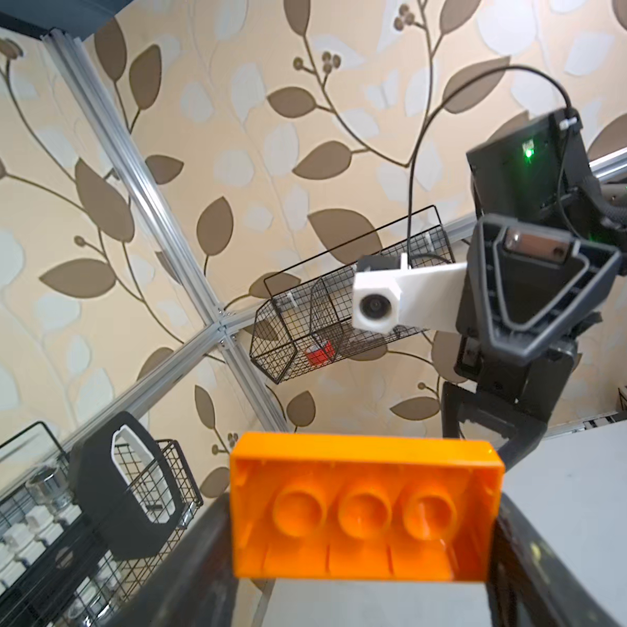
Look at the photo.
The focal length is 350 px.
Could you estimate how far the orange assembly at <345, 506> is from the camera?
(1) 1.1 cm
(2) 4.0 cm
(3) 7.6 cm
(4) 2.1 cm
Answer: (3)
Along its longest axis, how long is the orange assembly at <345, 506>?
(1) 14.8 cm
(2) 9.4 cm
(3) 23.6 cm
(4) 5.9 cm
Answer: (4)
